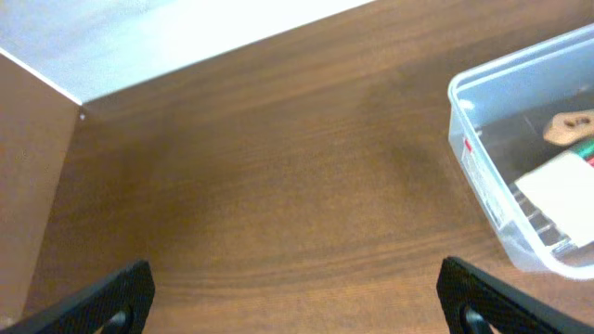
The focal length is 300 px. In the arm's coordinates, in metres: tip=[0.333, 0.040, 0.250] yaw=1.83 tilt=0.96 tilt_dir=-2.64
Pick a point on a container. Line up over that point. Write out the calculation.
Container: pixel (531, 84)
Where the gripper would land: (374, 304)
Error right in the picture ≈ 0.182 m
Error up in the picture ≈ 0.197 m
Picture right, in the arm's axes = (cos(yaw), sin(yaw)) = (cos(1.83), sin(1.83)) = (-0.256, 0.967)
Picture up, in the arm's axes = (-sin(yaw), cos(yaw)) = (-0.967, -0.256)
Move = error right * picture right + error up * picture up = 0.182 * (-0.256, 0.967) + 0.197 * (-0.967, -0.256) = (-0.237, 0.126) m
New position = tip + move = (0.333, 0.040) + (-0.237, 0.126) = (0.096, 0.166) m
Length of the move = sqrt((-0.237)^2 + 0.126^2) = 0.268 m
Lined up to begin with (within 0.02 m)? 0.268 >= 0.02, so no
